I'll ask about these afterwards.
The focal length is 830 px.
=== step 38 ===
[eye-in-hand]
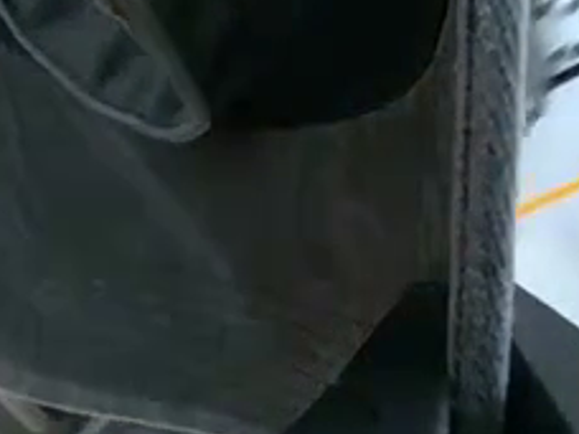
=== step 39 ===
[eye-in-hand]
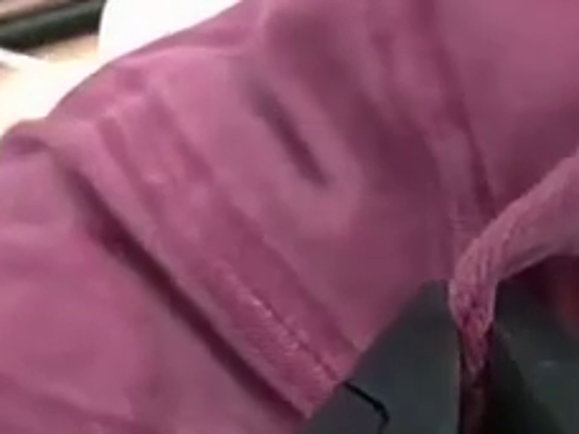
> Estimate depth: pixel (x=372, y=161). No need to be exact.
Seen from the camera, pixel (x=372, y=161) lies at a depth of 13 centimetres.
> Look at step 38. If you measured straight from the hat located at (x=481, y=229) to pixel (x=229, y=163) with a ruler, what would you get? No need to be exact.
The actual distance between the hat located at (x=481, y=229) and pixel (x=229, y=163) is close to 10 centimetres.
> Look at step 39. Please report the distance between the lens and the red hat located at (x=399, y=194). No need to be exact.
The picture puts the red hat located at (x=399, y=194) at a depth of 13 centimetres.
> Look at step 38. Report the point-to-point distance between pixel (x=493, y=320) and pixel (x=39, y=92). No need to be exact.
The vector from pixel (x=493, y=320) to pixel (x=39, y=92) has a length of 13 centimetres.
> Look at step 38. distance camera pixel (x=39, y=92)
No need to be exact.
In camera coordinates, pixel (x=39, y=92) has a depth of 18 centimetres.
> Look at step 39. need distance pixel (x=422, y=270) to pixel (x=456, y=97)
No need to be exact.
The actual distance between pixel (x=422, y=270) and pixel (x=456, y=97) is close to 3 centimetres.
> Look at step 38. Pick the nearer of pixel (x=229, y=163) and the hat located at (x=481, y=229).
Of pixel (x=229, y=163) and the hat located at (x=481, y=229), nearest the camera position is the hat located at (x=481, y=229).
